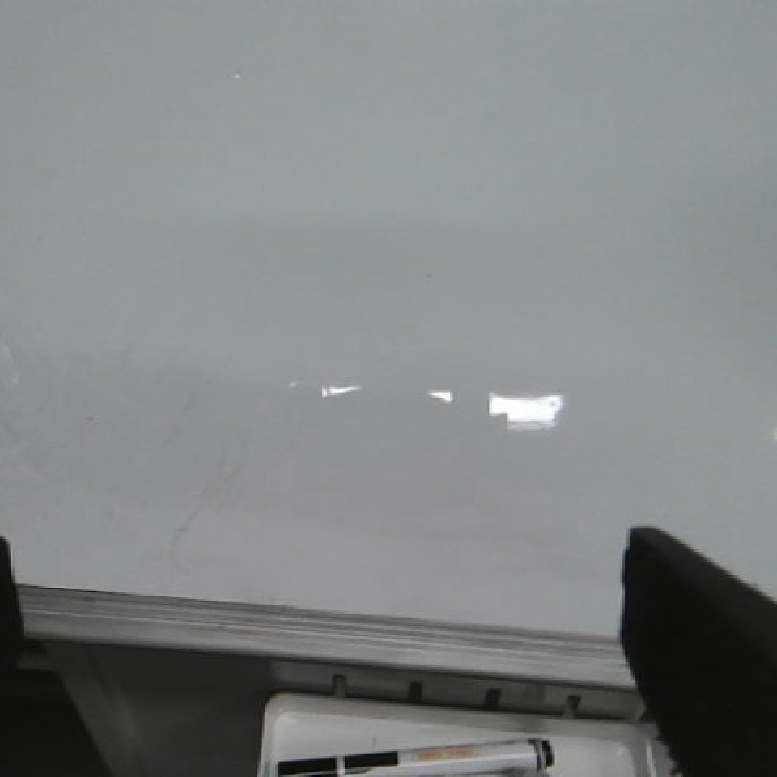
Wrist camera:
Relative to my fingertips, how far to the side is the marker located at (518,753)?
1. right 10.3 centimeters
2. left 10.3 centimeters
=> 1. right 10.3 centimeters
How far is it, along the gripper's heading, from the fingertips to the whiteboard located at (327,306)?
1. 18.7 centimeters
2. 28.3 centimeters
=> 1. 18.7 centimeters
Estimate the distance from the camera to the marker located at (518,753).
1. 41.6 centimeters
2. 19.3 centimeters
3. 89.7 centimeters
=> 1. 41.6 centimeters
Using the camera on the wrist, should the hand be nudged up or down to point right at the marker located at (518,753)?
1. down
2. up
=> 1. down
